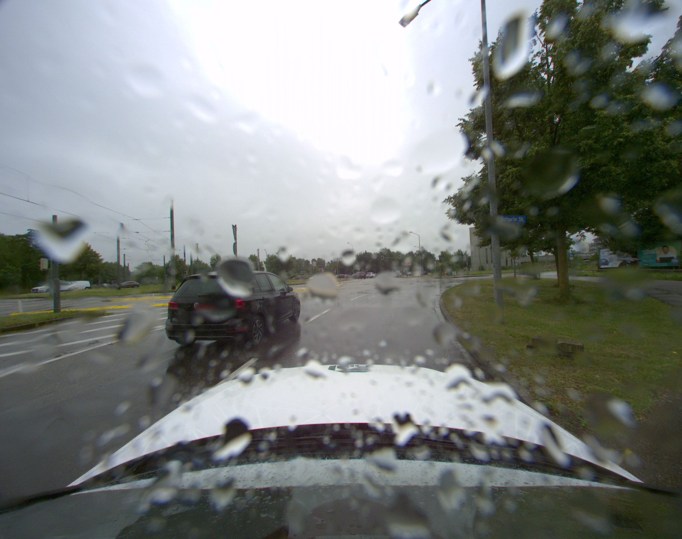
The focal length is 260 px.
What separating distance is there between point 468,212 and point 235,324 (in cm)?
1112

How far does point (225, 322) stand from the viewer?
14.7ft

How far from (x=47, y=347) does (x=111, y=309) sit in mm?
7683

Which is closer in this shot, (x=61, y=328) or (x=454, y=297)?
(x=61, y=328)

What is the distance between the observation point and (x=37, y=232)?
55.6 metres

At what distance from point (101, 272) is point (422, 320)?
79536mm

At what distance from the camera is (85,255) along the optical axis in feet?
185

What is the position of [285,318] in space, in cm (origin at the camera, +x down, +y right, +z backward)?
(139, -169, -714)

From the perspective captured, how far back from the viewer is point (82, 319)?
338 inches

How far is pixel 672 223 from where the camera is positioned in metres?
26.1

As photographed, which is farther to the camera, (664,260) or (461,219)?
(664,260)

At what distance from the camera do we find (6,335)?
6.59 m

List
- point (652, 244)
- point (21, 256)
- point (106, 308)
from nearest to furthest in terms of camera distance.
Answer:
point (106, 308), point (652, 244), point (21, 256)

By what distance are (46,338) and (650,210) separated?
49.7 meters

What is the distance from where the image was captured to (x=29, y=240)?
54181 mm

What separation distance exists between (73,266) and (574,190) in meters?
82.2

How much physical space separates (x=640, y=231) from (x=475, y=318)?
38.1 meters

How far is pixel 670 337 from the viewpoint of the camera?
15.8ft

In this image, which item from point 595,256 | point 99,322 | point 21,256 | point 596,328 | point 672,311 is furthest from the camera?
point 21,256

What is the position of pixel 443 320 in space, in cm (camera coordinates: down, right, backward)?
(153, 288, -753)

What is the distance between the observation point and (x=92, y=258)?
58518 millimetres

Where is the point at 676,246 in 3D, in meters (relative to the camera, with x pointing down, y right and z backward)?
(-2.22, 34.84, -26.90)

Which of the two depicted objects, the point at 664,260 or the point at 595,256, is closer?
the point at 664,260
